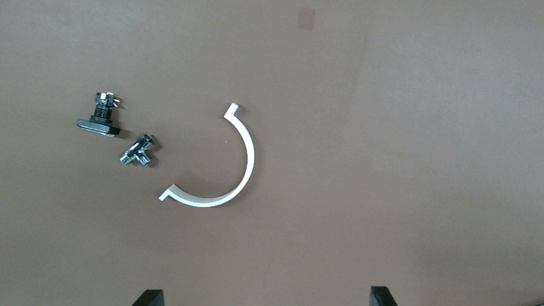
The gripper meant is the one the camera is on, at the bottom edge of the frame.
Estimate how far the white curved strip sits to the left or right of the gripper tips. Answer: 177 mm to the left
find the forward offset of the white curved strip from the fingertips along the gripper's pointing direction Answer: 397 mm
